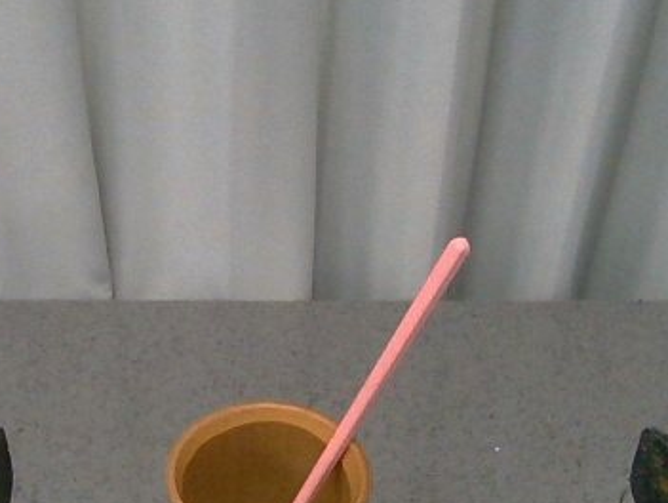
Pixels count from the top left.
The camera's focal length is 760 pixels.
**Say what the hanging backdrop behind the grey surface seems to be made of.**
Fabric

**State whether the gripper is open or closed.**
The gripper is open, with its dark fingertips at opposite edges of the view.

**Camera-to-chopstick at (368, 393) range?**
Roughly 0.305 metres

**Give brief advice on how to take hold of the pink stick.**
Grip its exposed upper part gently.

